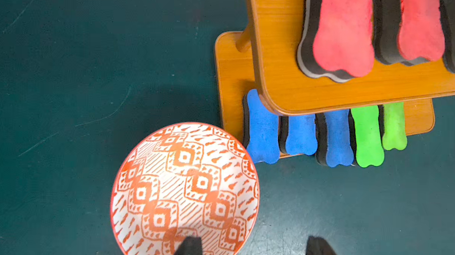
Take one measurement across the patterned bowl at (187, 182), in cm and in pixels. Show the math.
Physical size ≈ 11.5 cm
Opposite edges: (111, 200), (259, 198)
Apparent size = √((259 − 111)² + (200 − 198)²) = 148 px
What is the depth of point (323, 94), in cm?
15.0
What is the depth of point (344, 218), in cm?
30.6
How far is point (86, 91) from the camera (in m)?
0.240
